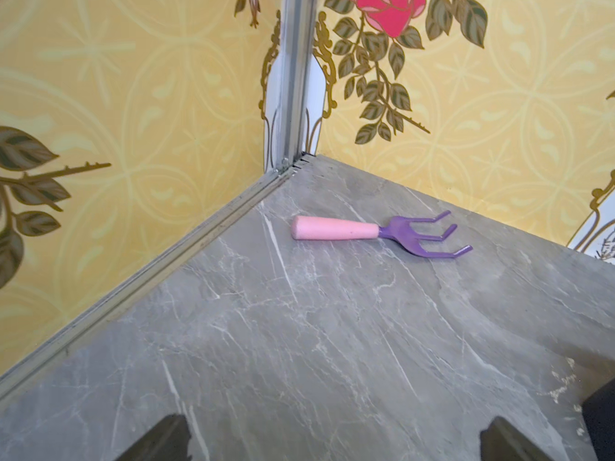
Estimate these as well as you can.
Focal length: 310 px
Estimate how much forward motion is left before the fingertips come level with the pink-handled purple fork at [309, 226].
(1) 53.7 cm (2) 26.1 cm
(2)

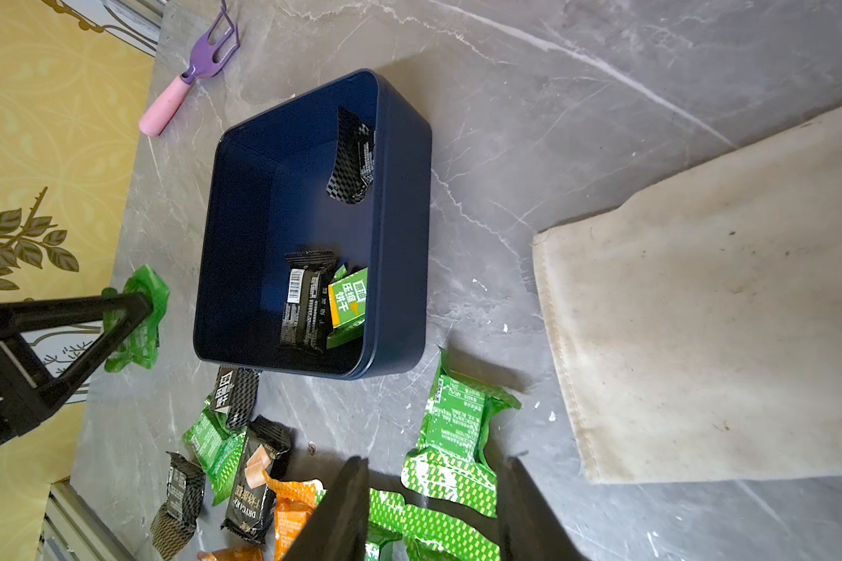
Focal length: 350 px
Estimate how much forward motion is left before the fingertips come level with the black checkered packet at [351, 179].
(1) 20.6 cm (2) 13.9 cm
(1)

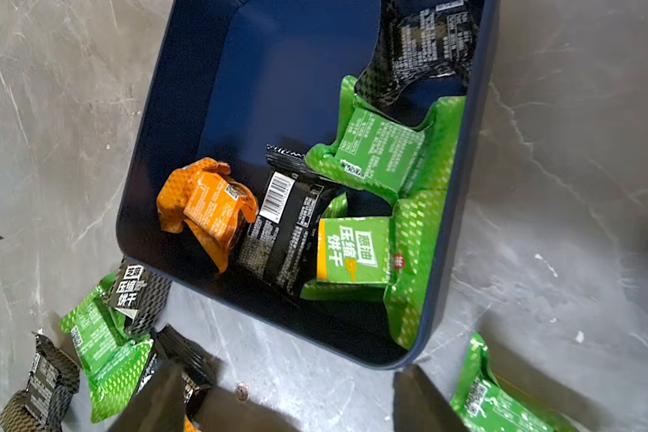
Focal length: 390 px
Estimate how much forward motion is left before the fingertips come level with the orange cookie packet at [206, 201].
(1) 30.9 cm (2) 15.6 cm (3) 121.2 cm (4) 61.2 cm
(2)

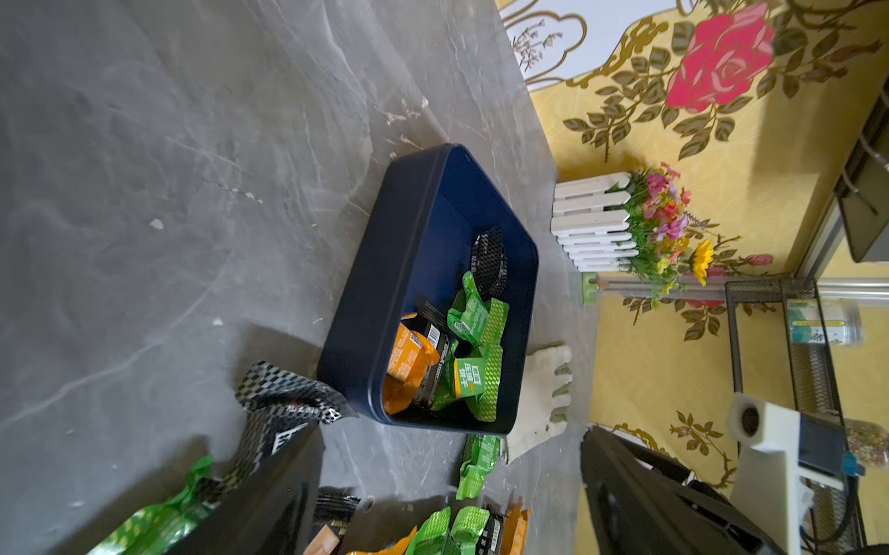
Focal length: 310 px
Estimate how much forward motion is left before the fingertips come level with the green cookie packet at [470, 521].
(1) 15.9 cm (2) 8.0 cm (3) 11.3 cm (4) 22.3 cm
(3)

